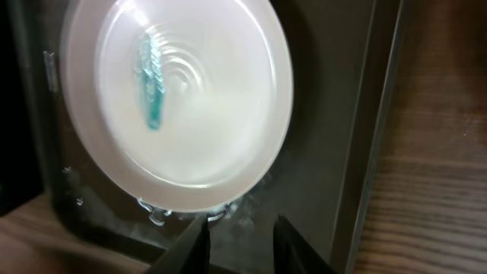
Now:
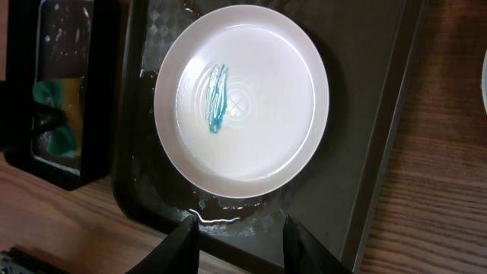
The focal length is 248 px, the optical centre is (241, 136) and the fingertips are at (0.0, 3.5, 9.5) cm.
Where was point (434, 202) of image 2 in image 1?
[441, 193]
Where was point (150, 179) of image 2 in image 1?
[94, 190]
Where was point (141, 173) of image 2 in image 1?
[82, 185]
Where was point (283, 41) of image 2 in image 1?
out of view
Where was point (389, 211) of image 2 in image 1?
[384, 208]
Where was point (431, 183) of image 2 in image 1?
[436, 170]
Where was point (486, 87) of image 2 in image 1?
out of view
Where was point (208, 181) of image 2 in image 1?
[159, 192]
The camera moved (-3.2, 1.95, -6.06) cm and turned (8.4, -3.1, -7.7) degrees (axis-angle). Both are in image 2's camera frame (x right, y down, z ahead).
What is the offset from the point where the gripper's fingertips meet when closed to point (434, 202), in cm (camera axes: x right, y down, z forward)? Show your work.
Same point in image 1: (441, 193)
Lens distortion: small
Corrected for the turn = (441, 193) rotated by (-8.4, 3.1, 7.7) degrees = (463, 267)
Disparity in y = 267 − 202 = 65 px
Pixels from centre = 267 − 136 = 131 px
Depth = (focal length × move down − pixels from centre × move ahead) / disparity = (248 × 1.95 − 131 × (-6.06)) / 65 = (483.6 − (-793.86)) / 65 = 1277.46 / 65 = 19.7 cm
Right of the camera ≈ 15.6 cm
Down from the camera ≈ 5.4 cm
Offset = (right, down, depth) − fingertips = (15.6, 5.4, 19.7) − (0.0, 3.5, 9.5) = (15.6, 1.9, 10.2) cm
Between the fingers? no
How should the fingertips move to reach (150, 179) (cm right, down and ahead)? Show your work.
Same point in image 1: (94, 190)
Lens distortion: small
Corrected for the turn = (94, 190) rotated by (-8.4, 3.1, 7.7) degrees = (98, 207)
Disparity in x = 98 − 150 = -52 px
Pixels from centre = 98 − 241 = -143 px
Depth = (focal length × move right − pixels from centre × move ahead) / disparity = (248 × (-3.2) − (-143) × (-6.06)) / (-52) = (-793.6 − 866.58) / (-52) = -1660.18 / (-52) = 31.9 cm
Right of the camera = (x − centre x) × depth / focal length = (150 − 241) × 31.9 / 248 = -11.7 cm
Down from the camera = (y − centre y) × depth / focal length = (179 − 136) × 31.9 / 248 = 5.5 cm
Offset = (right, down, depth) − fingertips = (-11.7, 5.5, 31.9) − (0.0, 3.5, 9.5) = (-11.7, 2.0, 22.4) cm
Between the fingers? no
